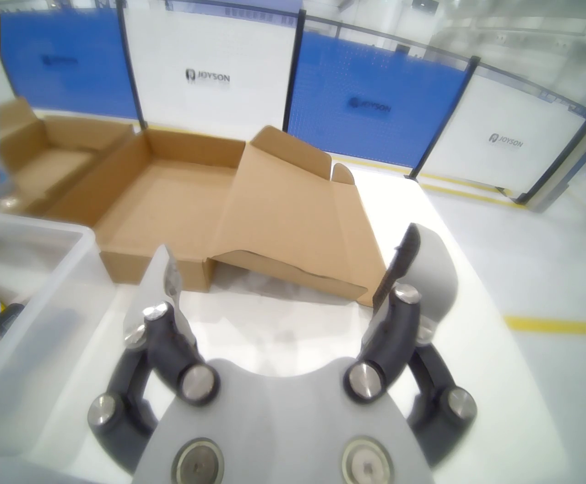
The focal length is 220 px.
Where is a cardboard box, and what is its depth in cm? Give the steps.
Pixel: (263, 206)
Edge pixels: (65, 194), (368, 220)
Size in pixels = sqrt((368 - 65)^2 + (220 - 194)^2) = 304 px
True size: about 49.3 cm
Distance from the camera = focal length * true size / size in pixels = 220 * 49.3 / 304 = 35.7 cm
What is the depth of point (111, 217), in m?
0.351
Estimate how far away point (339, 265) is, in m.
0.324
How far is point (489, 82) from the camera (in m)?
1.836
